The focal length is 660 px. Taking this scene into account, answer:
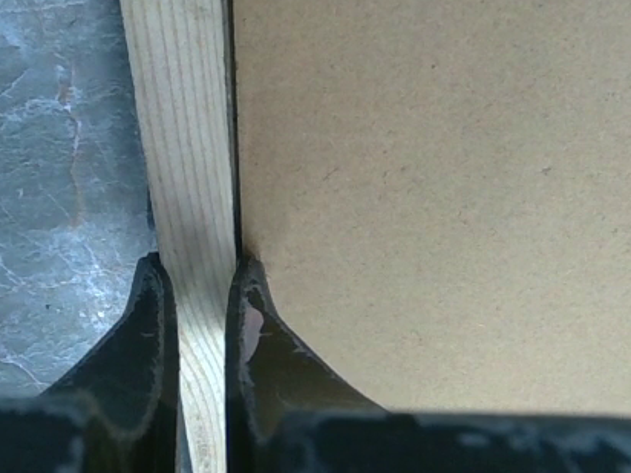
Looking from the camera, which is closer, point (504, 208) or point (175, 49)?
point (175, 49)

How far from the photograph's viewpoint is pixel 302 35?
0.119 m

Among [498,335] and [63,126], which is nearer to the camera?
[63,126]

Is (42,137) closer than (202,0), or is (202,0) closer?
(202,0)

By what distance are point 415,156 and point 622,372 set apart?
0.107 meters

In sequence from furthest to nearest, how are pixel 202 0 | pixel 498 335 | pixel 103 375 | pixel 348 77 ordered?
pixel 498 335 → pixel 348 77 → pixel 202 0 → pixel 103 375

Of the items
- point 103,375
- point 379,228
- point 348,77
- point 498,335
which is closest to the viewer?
point 103,375

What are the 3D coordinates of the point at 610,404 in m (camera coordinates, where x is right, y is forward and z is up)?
(0.087, 0.217, -0.050)

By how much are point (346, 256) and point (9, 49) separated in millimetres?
86

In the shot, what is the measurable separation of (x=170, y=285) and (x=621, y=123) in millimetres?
98

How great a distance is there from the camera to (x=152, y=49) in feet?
0.353

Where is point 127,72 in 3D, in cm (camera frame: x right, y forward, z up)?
(-3.6, 12.1, 3.1)

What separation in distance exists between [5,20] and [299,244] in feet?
0.257

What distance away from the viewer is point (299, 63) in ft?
0.403

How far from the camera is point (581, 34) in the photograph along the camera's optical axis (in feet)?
0.423

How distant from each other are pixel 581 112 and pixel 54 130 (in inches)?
4.21

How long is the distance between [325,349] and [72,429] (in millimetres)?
148

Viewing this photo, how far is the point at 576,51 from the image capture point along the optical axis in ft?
0.431

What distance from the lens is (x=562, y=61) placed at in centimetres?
13.2

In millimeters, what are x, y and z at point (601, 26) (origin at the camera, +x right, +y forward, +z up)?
(52, 129, 39)

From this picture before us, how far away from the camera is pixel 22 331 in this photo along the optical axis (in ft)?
0.545

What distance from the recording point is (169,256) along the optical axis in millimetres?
132

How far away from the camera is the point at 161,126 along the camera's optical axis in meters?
0.116
